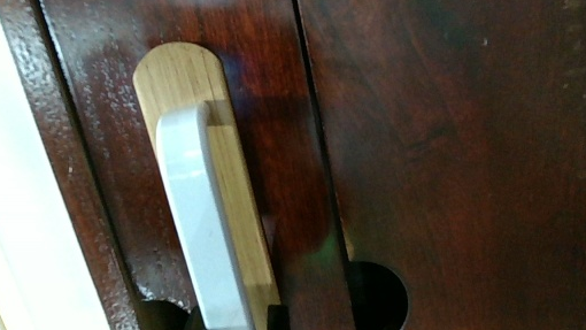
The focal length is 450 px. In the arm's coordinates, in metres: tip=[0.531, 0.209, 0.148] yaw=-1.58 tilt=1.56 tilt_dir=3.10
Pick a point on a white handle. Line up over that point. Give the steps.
White handle: pixel (199, 228)
Where the gripper would land: (253, 304)
Gap right in the picture ≈ -0.039 m
Gap up in the picture ≈ 0.030 m
Picture right, in the arm's axes = (cos(yaw), sin(yaw)) = (cos(-1.58), sin(-1.58)) = (-0.009, -1.000)
Picture up, in the arm's axes = (-sin(yaw), cos(yaw)) = (1.000, -0.009)
Move = gap right × picture right + gap up × picture up = -0.039 × (-0.009, -1.000) + 0.030 × (1.000, -0.009) = (0.030, 0.039) m
Goal = tip + move = (0.531, 0.209) + (0.030, 0.039) = (0.561, 0.248) m
Length of the move = √(0.030² + 0.039²) = 0.049 m
Lined up to begin with (within 0.02 m)? 0.049 ≥ 0.02, so no
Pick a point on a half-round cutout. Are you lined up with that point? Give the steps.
Half-round cutout: pixel (380, 302)
Where the gripper would land: (253, 304)
Gap right in the picture ≈ 0.014 m
Gap up in the picture ≈ -0.009 m
Picture right, in the arm's axes = (cos(yaw), sin(yaw)) = (cos(-1.58), sin(-1.58)) = (-0.009, -1.000)
Picture up, in the arm's axes = (-sin(yaw), cos(yaw)) = (1.000, -0.009)
Move = gap right × picture right + gap up × picture up = 0.014 × (-0.009, -1.000) + (-0.009) × (1.000, -0.009) = (-0.009, -0.014) m
Goal = tip + move = (0.531, 0.209) + (-0.009, -0.014) = (0.522, 0.195) m
Length of the move = √((-0.009)² + (-0.014)²) = 0.017 m
Lined up (within 0.02 m)? 0.017 < 0.02, so yes
